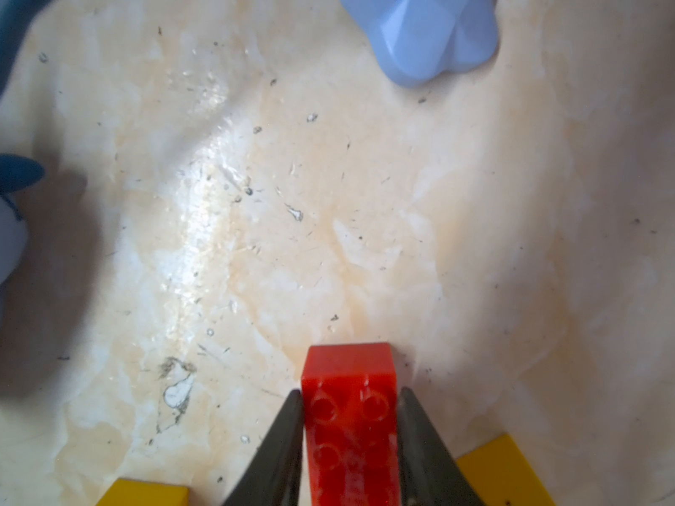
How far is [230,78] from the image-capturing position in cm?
9.6

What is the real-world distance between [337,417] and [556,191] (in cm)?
10.4

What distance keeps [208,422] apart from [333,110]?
0.409ft

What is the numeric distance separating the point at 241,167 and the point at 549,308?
0.12m

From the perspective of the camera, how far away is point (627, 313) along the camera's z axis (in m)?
0.11

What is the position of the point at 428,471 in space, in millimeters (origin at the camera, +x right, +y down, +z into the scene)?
(21, 47, 65)

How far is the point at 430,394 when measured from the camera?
0.375 ft

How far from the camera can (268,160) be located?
10.0cm

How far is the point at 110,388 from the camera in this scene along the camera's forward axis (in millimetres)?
118

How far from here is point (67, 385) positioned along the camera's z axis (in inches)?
4.67

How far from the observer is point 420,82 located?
3.29 inches

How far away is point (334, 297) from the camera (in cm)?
10.8

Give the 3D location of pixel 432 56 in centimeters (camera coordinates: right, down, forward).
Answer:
(2.7, -5.2, 7.9)

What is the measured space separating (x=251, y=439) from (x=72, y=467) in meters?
0.08

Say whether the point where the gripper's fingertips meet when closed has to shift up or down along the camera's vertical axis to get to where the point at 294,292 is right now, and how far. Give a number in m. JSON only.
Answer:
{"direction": "up", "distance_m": 0.035}

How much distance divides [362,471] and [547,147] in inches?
4.70

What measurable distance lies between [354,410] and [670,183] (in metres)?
0.13

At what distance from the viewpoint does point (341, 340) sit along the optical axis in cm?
11.1

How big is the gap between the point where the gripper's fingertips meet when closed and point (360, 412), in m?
0.008

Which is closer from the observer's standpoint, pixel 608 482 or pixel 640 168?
pixel 640 168

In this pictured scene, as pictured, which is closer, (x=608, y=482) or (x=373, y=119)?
(x=373, y=119)

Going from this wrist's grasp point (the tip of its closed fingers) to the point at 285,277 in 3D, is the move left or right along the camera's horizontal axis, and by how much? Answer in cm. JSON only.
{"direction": "left", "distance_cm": 2.2}

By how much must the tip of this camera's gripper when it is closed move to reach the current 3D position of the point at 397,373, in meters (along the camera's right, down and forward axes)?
(0.021, -0.005, 0.017)

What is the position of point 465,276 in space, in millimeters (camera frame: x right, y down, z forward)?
(48, 8, 105)
